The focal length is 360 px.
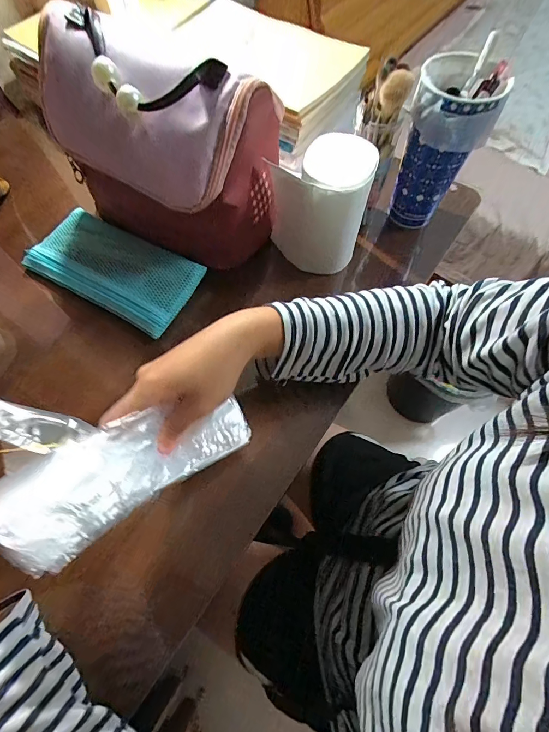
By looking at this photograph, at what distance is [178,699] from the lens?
2.294 ft

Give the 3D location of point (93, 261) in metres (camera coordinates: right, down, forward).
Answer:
(-0.226, -0.128, 0.450)

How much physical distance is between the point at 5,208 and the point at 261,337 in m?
0.483

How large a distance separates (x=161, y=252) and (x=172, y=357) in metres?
0.226

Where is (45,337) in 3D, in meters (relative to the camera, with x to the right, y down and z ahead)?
(-0.383, -0.045, 0.594)

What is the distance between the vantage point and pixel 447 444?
115.0 centimetres

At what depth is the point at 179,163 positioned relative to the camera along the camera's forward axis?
1.157ft

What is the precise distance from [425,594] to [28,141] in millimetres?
855

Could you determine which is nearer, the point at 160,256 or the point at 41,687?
the point at 41,687

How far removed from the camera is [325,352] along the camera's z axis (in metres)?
0.335

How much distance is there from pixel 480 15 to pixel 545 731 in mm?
1978

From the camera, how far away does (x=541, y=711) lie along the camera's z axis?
14.6 cm

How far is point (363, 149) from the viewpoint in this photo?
40.8cm

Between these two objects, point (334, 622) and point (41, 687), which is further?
point (334, 622)

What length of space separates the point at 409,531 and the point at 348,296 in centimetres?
21.5

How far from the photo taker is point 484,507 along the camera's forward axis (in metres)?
0.236

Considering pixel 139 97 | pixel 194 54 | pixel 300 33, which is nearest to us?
pixel 139 97

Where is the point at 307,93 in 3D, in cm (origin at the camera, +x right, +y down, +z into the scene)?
(5.9, -49.9, 69.9)

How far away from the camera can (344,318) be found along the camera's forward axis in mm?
326

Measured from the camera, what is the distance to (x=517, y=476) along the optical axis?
0.742 feet

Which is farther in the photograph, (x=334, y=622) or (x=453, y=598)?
(x=334, y=622)

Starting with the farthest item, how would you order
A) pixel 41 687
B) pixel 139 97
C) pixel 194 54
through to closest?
pixel 194 54 > pixel 139 97 > pixel 41 687

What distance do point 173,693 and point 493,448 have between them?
84.1cm
